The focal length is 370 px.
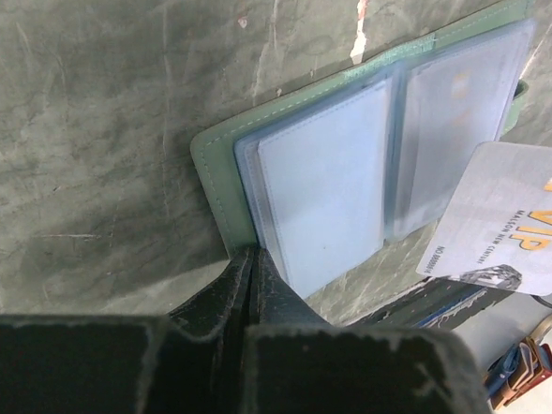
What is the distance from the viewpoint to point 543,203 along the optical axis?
121mm

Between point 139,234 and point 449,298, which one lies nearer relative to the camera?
point 139,234

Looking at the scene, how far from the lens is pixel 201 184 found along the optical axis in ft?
0.408

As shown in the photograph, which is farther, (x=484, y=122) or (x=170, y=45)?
(x=484, y=122)

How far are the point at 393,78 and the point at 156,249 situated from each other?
4.11 inches

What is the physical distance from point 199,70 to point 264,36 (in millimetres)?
22

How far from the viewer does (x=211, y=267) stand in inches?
5.85

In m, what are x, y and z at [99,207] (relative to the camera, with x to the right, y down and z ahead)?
(-0.053, 0.000, 0.110)

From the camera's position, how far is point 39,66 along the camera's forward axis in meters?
0.084

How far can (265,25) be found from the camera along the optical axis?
0.107 metres

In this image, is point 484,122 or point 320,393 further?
point 484,122

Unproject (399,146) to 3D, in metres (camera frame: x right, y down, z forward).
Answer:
(0.051, -0.025, 0.152)

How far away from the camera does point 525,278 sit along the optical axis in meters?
0.146

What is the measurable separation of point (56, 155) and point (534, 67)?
0.748ft

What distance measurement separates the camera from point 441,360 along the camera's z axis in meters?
0.033

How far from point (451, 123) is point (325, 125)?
0.068 meters

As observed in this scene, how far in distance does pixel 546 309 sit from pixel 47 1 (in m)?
0.790

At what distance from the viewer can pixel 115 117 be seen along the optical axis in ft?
0.323

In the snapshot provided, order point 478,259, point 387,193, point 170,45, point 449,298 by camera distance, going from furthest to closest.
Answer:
point 449,298 > point 387,193 > point 478,259 > point 170,45

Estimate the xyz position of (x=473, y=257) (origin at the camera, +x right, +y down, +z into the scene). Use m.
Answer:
(0.078, 0.020, 0.145)

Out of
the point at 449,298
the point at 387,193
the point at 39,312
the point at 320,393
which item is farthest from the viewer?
the point at 449,298

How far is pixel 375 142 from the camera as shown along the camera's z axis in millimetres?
140

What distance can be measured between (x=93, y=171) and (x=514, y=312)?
0.573m
